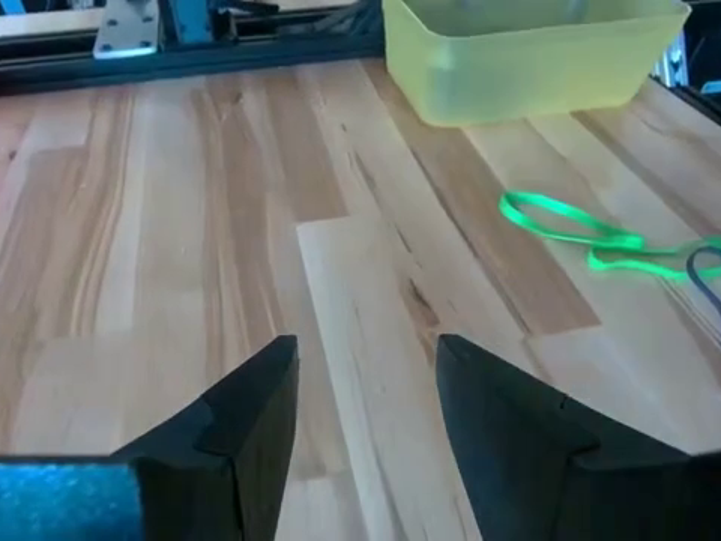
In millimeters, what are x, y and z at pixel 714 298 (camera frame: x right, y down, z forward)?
(173, 14, 249)

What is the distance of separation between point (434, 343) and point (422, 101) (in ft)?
0.65

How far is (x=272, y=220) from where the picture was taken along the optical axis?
0.28 meters

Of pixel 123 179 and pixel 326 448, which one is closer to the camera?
pixel 326 448

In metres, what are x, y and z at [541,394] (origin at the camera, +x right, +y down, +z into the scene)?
(0.028, 0.019, 0.077)

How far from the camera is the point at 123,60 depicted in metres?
0.38

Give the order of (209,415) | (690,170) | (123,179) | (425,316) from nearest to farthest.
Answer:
1. (209,415)
2. (425,316)
3. (123,179)
4. (690,170)

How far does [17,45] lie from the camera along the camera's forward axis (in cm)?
39.0

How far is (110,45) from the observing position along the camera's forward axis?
0.38 meters

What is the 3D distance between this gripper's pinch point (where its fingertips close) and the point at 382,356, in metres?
0.11

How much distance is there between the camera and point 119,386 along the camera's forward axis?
20.3cm

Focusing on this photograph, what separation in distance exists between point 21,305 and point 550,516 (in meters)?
0.26

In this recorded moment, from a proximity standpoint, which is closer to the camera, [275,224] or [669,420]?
[669,420]

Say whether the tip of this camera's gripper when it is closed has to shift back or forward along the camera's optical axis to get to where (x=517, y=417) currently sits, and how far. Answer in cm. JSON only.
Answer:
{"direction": "back", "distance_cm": 3.8}

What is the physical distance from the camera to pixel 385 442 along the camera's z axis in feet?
0.63

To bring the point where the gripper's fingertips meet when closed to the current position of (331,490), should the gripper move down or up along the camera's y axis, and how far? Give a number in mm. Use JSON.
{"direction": "down", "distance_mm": 61}

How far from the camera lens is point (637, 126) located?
1.183 feet

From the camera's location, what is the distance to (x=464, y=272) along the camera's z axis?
0.26 metres

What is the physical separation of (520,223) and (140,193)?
22.8 cm

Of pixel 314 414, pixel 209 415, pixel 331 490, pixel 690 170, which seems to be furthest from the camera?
pixel 690 170

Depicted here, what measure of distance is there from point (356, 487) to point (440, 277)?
0.378ft

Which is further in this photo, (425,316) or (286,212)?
(286,212)

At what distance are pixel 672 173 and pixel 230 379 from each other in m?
0.34

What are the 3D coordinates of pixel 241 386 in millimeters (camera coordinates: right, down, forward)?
(-19, 18, 76)

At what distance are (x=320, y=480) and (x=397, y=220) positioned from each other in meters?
0.15

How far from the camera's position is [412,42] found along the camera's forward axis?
0.34m

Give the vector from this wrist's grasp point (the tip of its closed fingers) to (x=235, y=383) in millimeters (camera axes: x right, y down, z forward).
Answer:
(-23, -2, -33)
